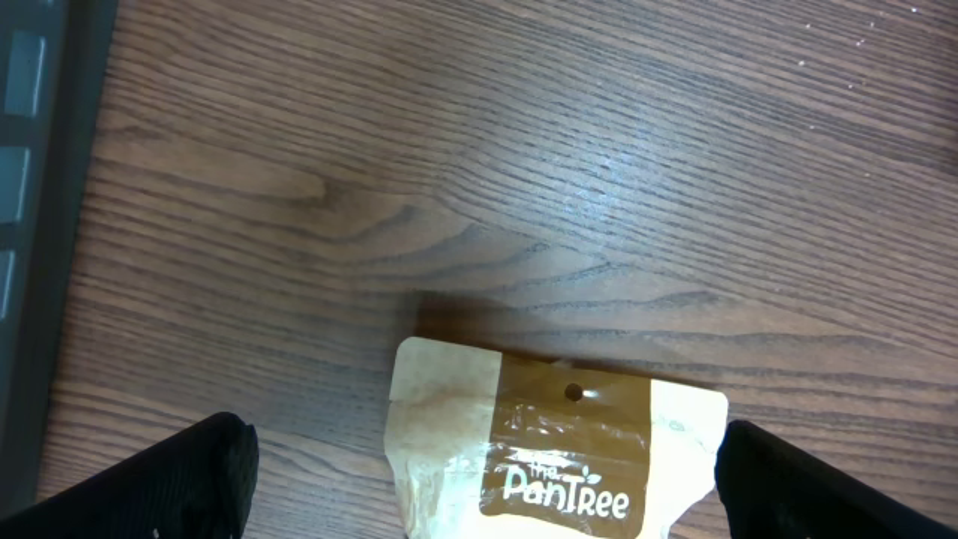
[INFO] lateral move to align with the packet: 24 millimetres right
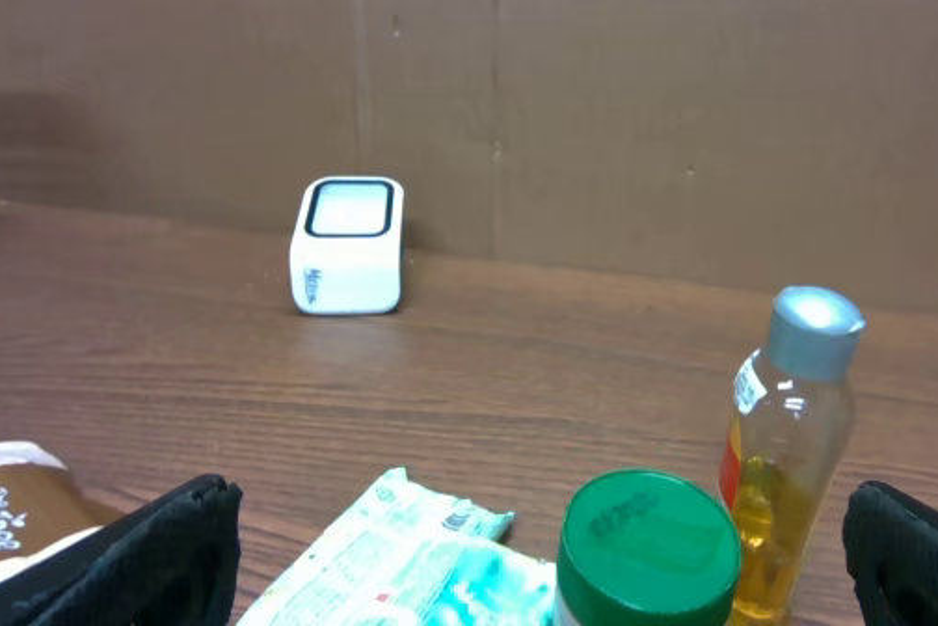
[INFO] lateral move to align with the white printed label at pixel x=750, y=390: 73 millimetres right
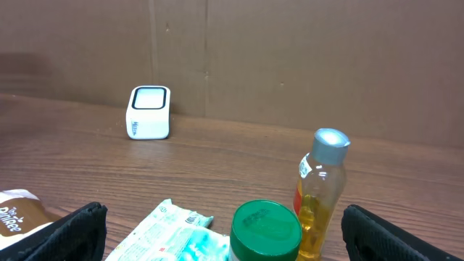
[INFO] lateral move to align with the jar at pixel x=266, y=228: 32 millimetres right
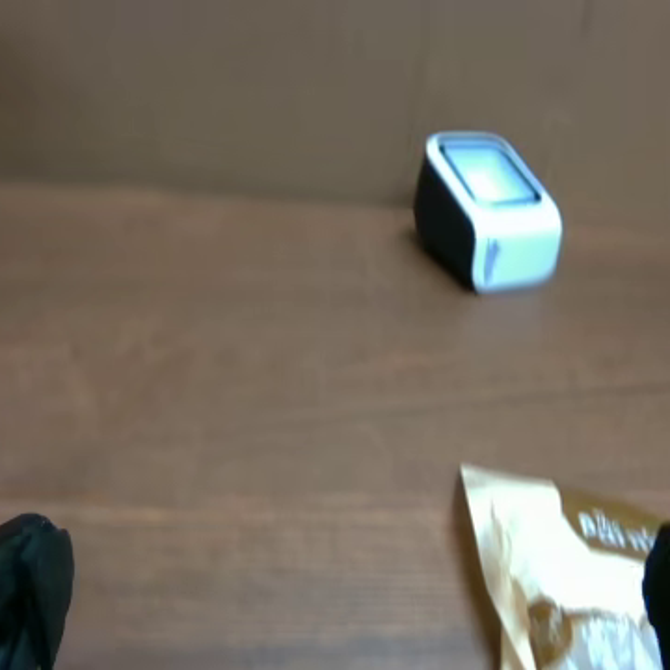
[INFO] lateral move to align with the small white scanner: 102 millimetres right
